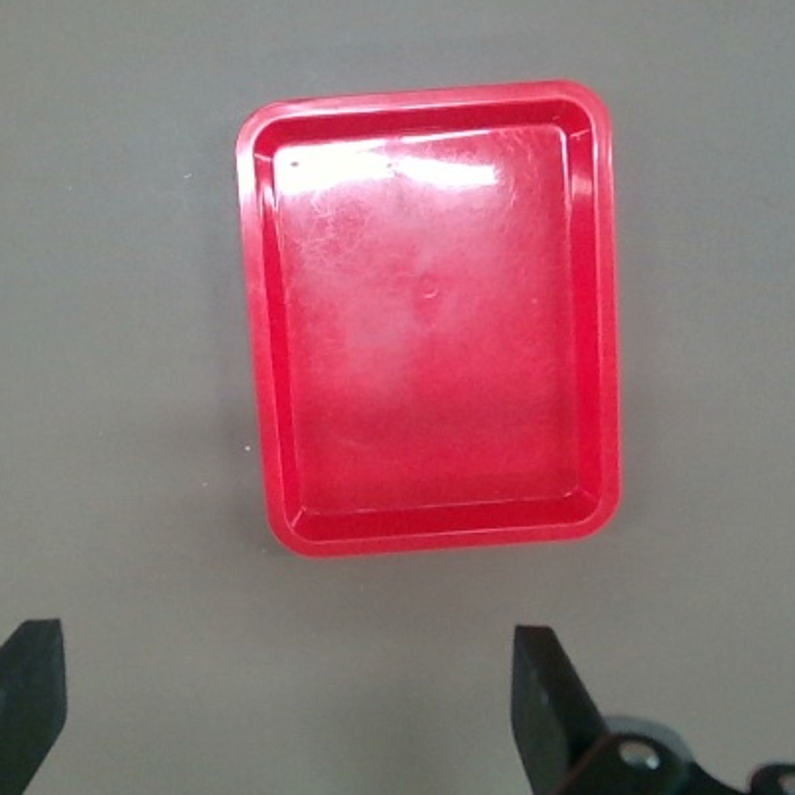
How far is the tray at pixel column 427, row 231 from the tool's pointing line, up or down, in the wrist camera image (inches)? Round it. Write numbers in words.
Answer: four inches up
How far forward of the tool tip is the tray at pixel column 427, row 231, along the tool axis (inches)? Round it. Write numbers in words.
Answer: seventeen inches
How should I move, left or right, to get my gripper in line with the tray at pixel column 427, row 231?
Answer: right
